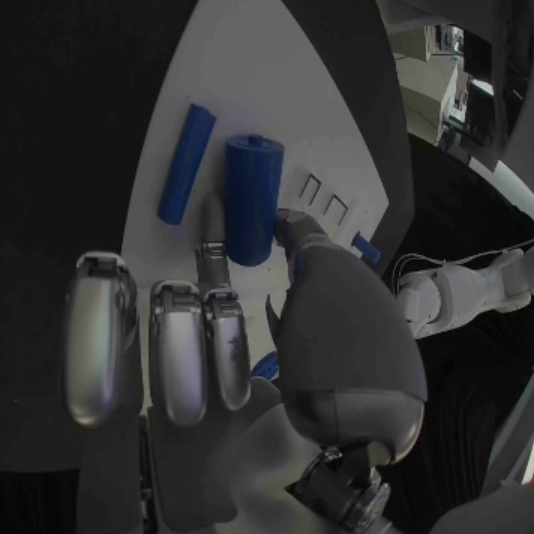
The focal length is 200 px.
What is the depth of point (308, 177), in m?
0.163
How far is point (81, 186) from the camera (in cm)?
7.8
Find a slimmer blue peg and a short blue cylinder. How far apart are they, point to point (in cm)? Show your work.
Slimmer blue peg: pixel (188, 162), depth ≈ 9.1 cm
Short blue cylinder: pixel (251, 197), depth ≈ 10.7 cm
Gap across the image ≈ 3.3 cm
Depth gap = 10.7 − 9.1 = 1.6 cm
Straight-line distance = √(gap across the image² + depth gap²) = √(3.3² + 1.6²) = 3.7 cm
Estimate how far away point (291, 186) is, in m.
0.157
